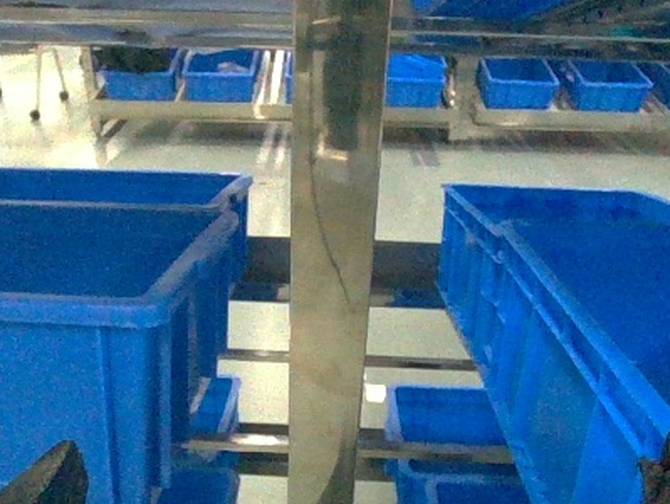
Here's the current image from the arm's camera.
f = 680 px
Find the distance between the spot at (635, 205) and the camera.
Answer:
109.3 cm.
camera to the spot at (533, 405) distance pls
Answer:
54.8 cm.
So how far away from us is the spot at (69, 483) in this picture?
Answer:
9.2 cm.
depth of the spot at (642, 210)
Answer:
108.3 cm.
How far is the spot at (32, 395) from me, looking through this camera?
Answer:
44.6 cm.
